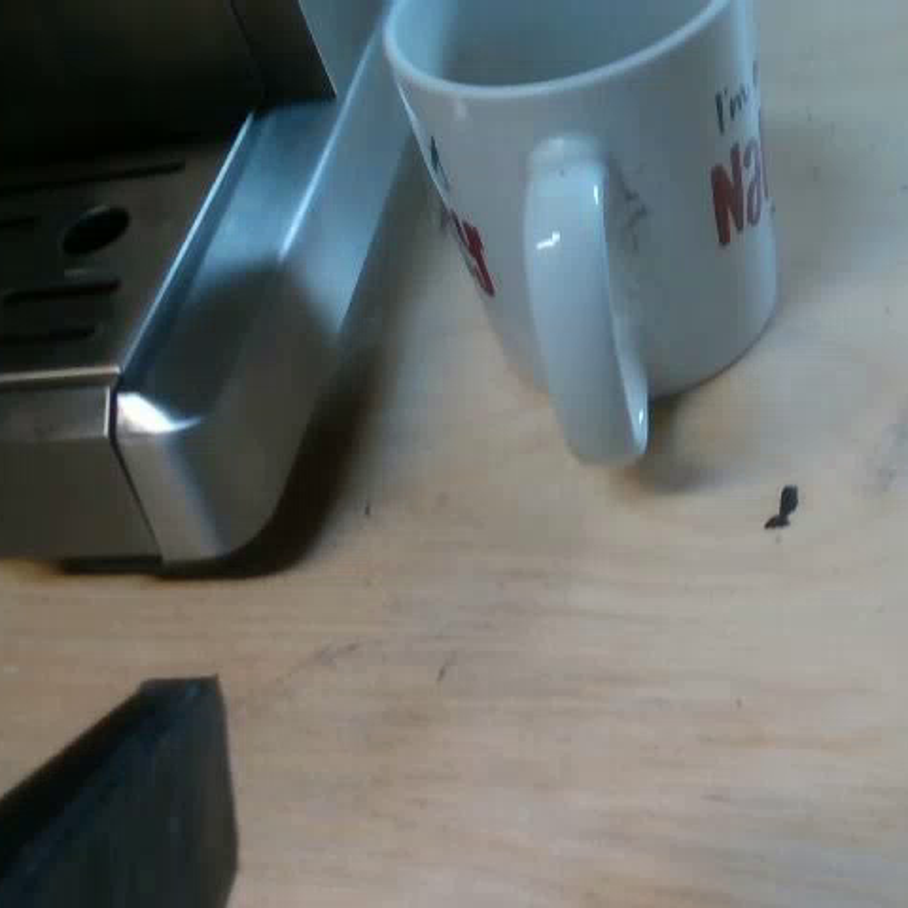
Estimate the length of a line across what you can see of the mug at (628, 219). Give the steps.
Actual size ≈ 7.8 cm
Endpoints: (459, 236), (772, 206)
Apparent size = √((772 - 459)² + (236 - 206)²) = 314 px
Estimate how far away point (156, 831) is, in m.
0.091
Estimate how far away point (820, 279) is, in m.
0.319
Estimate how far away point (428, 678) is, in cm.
26.3
